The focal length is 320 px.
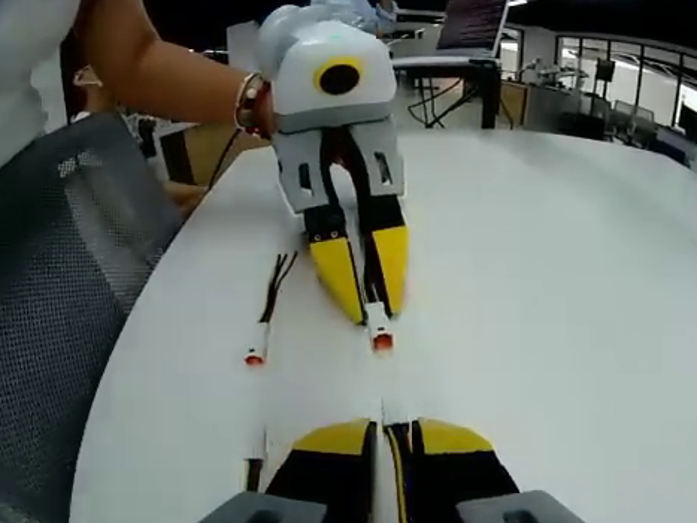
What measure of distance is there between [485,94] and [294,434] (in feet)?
2.590

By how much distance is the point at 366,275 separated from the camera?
0.639 feet

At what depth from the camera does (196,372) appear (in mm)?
154

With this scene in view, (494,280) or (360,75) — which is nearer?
(360,75)

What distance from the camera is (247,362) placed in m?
0.156

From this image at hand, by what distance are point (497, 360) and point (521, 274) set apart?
0.079 m

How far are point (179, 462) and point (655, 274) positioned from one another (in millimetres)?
352

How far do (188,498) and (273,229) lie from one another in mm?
221

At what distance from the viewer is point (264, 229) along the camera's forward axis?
0.914ft

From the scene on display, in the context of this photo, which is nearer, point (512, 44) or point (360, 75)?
point (360, 75)

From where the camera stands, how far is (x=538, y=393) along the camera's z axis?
118 mm

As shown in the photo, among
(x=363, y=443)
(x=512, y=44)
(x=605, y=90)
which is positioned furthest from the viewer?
(x=512, y=44)

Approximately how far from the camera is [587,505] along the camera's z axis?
0.068 metres

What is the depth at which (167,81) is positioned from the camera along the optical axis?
24.0 centimetres

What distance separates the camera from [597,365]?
12.2 cm

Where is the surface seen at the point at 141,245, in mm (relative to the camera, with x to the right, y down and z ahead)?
(-204, -18, 260)

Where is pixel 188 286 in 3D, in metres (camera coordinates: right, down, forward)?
(-0.124, 0.017, 0.221)

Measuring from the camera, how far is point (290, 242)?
0.252m

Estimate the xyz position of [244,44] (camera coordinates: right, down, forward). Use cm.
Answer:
(-186.7, -365.1, 418.2)

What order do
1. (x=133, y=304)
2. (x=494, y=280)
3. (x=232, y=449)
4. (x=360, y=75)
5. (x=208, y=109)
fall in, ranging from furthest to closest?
(x=208, y=109)
(x=133, y=304)
(x=494, y=280)
(x=360, y=75)
(x=232, y=449)

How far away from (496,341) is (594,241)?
0.537ft

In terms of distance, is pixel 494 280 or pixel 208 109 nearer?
pixel 494 280

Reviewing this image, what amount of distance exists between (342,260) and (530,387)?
11.7cm
